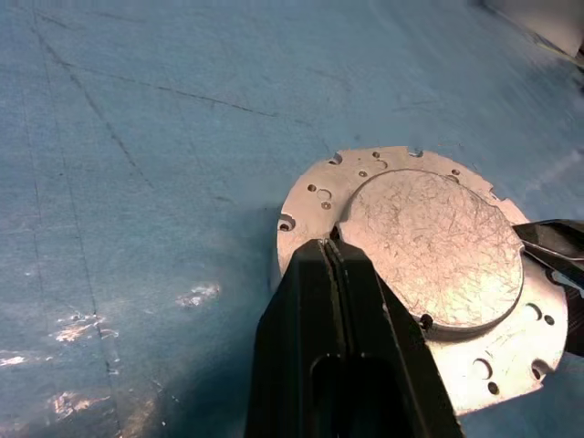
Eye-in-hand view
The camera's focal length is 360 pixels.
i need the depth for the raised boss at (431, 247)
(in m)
Approximately 0.109 m
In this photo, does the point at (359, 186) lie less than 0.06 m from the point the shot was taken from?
No
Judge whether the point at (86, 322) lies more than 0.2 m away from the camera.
No
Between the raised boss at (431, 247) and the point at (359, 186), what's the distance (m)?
Approximately 0.034 m
